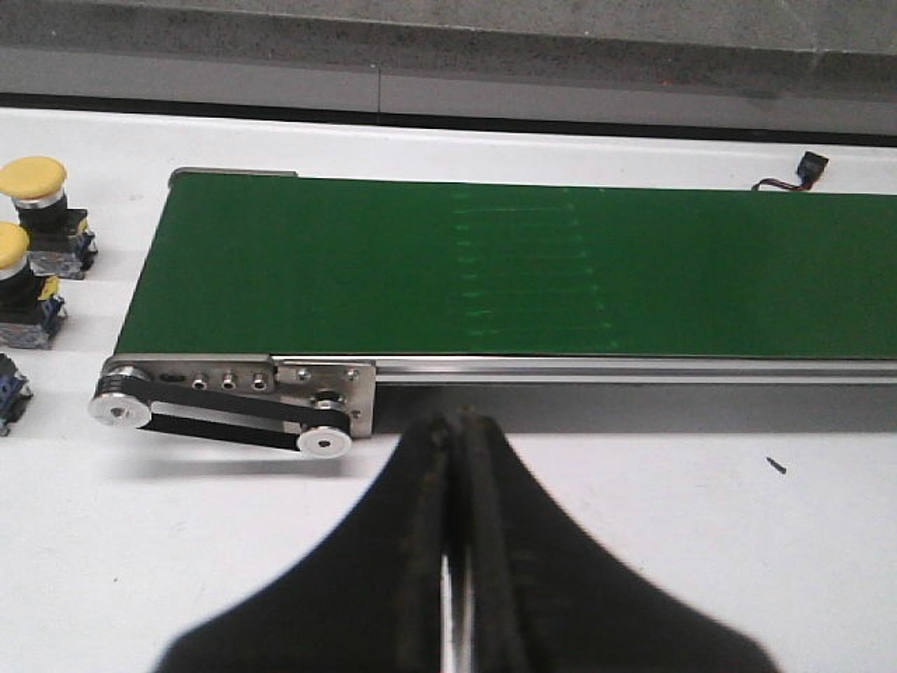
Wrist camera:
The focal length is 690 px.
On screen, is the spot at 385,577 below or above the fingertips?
Below.
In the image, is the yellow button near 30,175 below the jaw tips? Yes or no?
No.
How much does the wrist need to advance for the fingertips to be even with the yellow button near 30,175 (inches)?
12.7 inches.
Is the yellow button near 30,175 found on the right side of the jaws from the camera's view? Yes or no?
No.
